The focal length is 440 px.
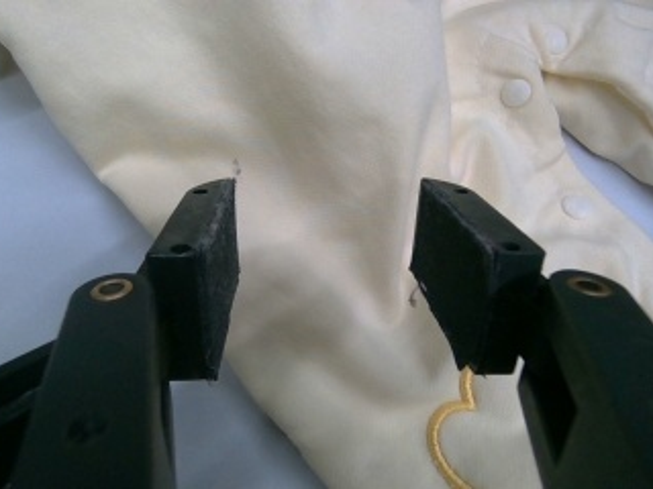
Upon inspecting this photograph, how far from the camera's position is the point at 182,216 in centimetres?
9.0

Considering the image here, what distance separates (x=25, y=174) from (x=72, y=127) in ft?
0.08

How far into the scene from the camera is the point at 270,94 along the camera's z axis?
13.5cm

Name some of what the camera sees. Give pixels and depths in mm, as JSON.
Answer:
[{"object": "cream leg cloth", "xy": [331, 204], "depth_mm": 143}]

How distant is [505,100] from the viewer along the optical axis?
199 millimetres

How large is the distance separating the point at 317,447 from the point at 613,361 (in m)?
0.09

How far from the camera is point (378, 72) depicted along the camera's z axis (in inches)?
5.76

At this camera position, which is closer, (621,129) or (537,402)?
(537,402)

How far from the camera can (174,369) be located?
8.3 cm

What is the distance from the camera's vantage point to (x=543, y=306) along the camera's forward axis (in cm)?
8.0

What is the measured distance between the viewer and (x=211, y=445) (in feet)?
0.40

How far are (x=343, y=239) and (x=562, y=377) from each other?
3.11 inches

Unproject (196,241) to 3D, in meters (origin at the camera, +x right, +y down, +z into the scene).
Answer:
(-0.024, -0.001, 0.081)

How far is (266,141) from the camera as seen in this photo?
14.0cm

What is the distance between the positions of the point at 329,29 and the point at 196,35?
41 mm

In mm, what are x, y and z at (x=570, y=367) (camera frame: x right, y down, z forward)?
(36, 19, 68)

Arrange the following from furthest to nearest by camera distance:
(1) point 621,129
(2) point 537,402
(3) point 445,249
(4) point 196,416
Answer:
1. (1) point 621,129
2. (4) point 196,416
3. (3) point 445,249
4. (2) point 537,402

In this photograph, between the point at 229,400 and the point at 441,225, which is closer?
the point at 441,225
